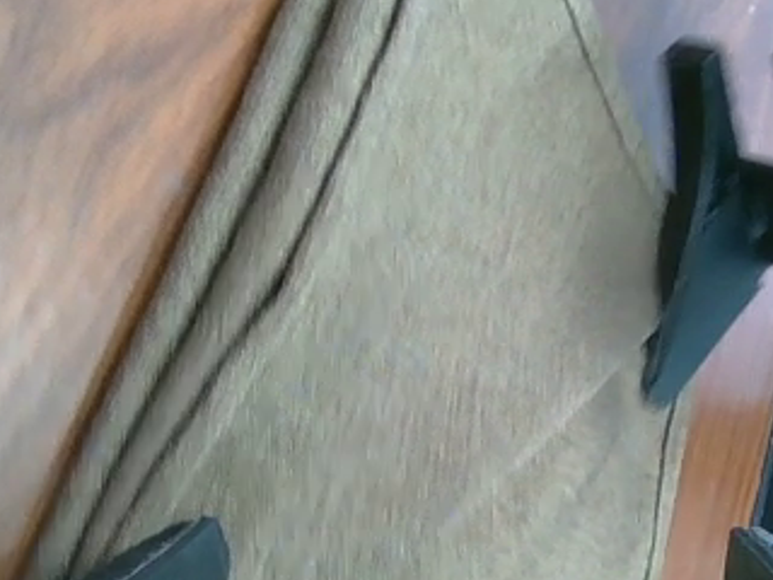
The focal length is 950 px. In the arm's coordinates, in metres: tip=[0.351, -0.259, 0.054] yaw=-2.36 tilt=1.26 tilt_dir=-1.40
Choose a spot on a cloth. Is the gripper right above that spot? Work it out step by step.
Cloth: pixel (380, 370)
Spot straight below the gripper: (275, 531)
Error right in the image ~ 0.030 m
Error up in the image ~ 0.031 m
Image right, in the arm's axes = (cos(yaw), sin(yaw)) = (cos(-2.36), sin(-2.36)) = (-0.710, -0.704)
Image up, in the arm's axes = (-sin(yaw), cos(yaw)) = (0.704, -0.710)
Move = error right * image right + error up * image up = 0.030 * (-0.710, -0.704) + 0.031 * (0.704, -0.710) = (0.001, -0.043) m
Goal = tip + move = (0.351, -0.259) + (0.001, -0.043) = (0.352, -0.302) m
Length of the move = sqrt(0.001**2 + (-0.043)**2) = 0.043 m
Lined up (within 0.02 m)? 0.043 >= 0.02, so no
